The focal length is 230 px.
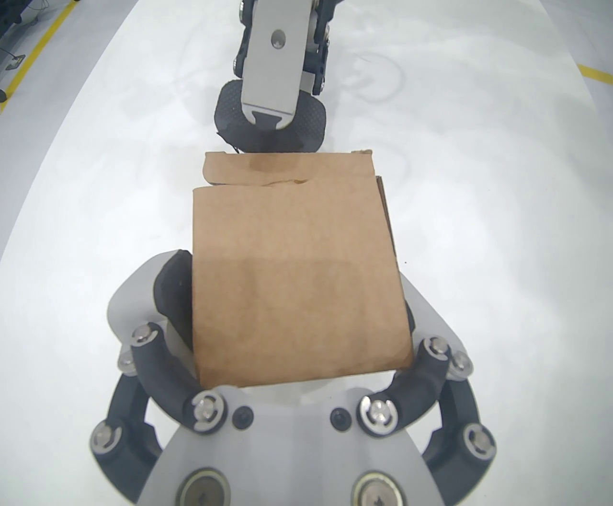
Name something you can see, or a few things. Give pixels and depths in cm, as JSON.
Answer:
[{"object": "carton", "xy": [296, 278], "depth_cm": 8.9}]

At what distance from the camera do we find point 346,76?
22.5 centimetres

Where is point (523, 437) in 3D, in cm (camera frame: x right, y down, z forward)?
(15.8, 12.3, 13.8)

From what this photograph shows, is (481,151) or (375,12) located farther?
(375,12)

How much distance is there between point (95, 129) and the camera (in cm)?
20.6

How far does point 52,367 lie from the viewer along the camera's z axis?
149 millimetres

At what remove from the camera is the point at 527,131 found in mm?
211

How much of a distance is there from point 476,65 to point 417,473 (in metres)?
0.37

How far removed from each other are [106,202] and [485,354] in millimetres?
315

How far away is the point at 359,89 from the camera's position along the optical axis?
0.721ft

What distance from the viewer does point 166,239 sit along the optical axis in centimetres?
17.7

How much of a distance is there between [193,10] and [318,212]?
13.71 inches

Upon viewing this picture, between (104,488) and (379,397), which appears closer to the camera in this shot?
(379,397)

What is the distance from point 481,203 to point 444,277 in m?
0.08

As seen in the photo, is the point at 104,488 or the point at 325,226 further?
the point at 104,488

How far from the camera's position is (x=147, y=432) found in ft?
0.23

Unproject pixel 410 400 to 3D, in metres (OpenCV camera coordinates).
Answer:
(0.033, 0.040, 0.062)

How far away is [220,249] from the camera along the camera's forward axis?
91 millimetres
